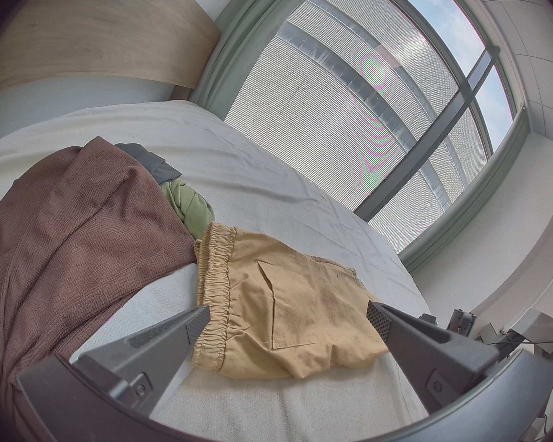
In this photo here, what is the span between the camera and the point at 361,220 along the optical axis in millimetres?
1278

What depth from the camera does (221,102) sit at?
34.81 inches

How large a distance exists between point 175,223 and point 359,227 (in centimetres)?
106.2

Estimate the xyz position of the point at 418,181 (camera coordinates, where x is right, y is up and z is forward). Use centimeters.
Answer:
(123.0, 35.4, 116.9)

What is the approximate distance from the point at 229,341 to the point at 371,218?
1526 millimetres

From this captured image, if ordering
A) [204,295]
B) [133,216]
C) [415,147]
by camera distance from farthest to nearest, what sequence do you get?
[415,147], [133,216], [204,295]

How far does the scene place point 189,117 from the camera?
643 millimetres

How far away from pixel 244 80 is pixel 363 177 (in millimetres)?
1117

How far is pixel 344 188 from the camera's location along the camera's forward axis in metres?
1.316

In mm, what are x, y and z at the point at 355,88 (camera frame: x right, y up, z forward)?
(526, 912, 900)

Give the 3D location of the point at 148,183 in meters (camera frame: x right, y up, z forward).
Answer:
(-0.175, 0.051, 0.197)

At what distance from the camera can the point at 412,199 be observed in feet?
4.137

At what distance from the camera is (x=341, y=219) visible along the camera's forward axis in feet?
2.873

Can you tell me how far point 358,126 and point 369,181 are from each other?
18.38 inches

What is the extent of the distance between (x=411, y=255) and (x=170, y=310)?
2.022 meters

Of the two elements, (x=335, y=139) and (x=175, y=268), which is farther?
(x=335, y=139)

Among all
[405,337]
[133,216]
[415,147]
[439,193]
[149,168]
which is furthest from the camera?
[439,193]

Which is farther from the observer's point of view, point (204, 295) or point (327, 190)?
point (327, 190)

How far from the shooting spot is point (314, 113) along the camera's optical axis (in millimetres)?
1005

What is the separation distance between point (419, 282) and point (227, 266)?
2.151 m

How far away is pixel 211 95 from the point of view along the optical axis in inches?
33.15

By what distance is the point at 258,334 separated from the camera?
0.505 ft

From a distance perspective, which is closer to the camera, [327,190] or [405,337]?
[405,337]
